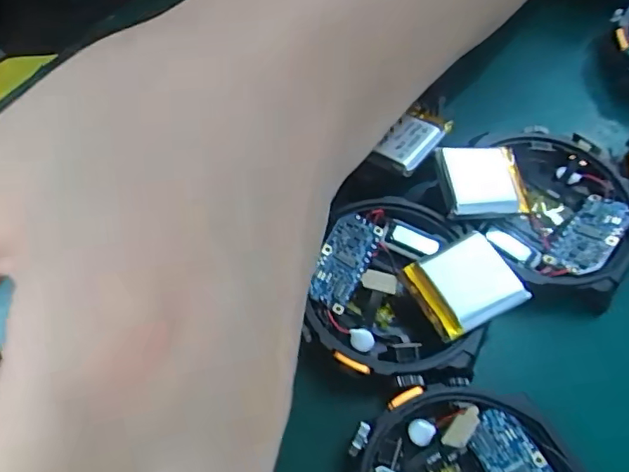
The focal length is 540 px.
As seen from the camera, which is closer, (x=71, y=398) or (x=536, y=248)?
(x=71, y=398)

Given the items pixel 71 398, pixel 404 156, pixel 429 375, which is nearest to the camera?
pixel 71 398

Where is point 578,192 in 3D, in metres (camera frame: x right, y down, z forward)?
(0.075, -0.012, 0.166)

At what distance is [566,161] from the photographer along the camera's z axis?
16.6cm

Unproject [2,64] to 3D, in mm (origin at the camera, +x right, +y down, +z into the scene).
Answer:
(-106, -58, 176)

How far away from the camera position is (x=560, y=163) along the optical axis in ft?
0.552

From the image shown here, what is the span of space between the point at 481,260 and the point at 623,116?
7.5 cm

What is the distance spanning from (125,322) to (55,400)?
1.2cm

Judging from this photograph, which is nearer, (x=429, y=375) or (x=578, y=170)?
(x=429, y=375)

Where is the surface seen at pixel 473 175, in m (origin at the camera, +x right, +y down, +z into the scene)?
(0.048, -0.018, 0.175)

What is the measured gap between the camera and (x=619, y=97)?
188 millimetres

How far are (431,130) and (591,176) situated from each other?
0.048m

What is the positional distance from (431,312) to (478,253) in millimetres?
24

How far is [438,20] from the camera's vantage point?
0.151 meters

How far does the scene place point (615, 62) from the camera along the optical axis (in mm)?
192

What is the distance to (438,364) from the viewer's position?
12.9 centimetres

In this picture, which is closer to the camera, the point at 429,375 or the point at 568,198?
the point at 429,375

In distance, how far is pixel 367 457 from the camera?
0.116m

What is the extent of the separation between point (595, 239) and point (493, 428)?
0.060 meters

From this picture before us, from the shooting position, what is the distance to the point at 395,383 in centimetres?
13.1

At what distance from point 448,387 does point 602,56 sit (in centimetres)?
13.3

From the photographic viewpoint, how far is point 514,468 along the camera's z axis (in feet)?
0.399

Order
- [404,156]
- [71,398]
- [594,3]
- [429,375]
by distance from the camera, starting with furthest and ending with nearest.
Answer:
1. [594,3]
2. [404,156]
3. [429,375]
4. [71,398]
